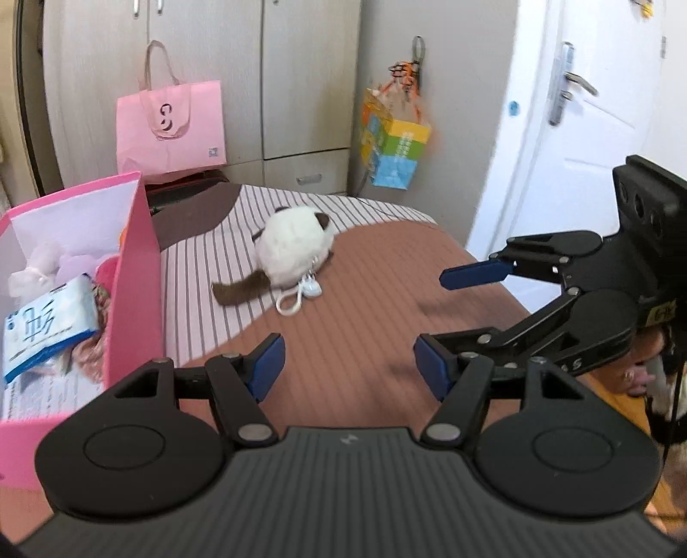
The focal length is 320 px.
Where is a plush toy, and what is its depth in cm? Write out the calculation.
Position in the image: (294, 243)
Opposite edges: (244, 302), (320, 212)
Apparent size = sqrt((320 - 244)^2 + (302 - 212)^2) = 118 px
True size ≈ 11.6 cm
Distance = focal length * true size / apparent size = 320 * 11.6 / 118 = 31.5 cm
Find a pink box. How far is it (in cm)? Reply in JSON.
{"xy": [86, 217], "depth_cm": 27.5}
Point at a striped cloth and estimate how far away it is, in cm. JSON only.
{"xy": [220, 254], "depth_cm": 36.1}
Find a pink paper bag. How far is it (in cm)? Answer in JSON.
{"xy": [170, 130], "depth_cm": 71.7}
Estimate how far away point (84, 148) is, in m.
0.673
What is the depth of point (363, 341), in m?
0.281
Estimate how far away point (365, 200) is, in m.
0.497
